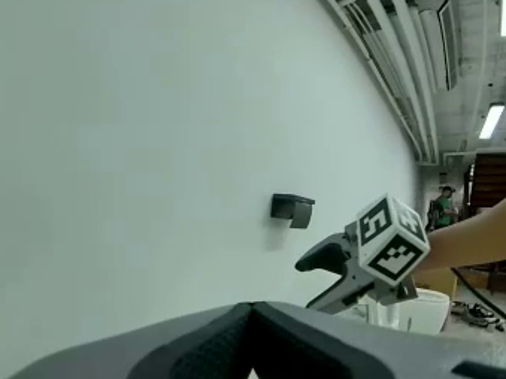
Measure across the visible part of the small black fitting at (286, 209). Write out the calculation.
Actual size ≈ 18.1 cm
Opposite edges: (270, 206), (311, 215)
Size in the image = √((311 − 270)² + (215 − 206)²) = 42 px
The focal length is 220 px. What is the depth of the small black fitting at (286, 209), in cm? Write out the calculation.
Distance from the camera = focal length × actual size ÷ size in the image = 220 × 18.1 ÷ 42 = 94.8 cm
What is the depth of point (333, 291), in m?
0.292
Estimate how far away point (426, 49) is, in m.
1.576
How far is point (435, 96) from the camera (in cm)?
259.3
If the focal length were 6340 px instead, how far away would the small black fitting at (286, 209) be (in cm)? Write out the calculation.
Distance from the camera = focal length × actual size ÷ size in the image = 6340 × 18.1 ÷ 42 = 2732.2 cm
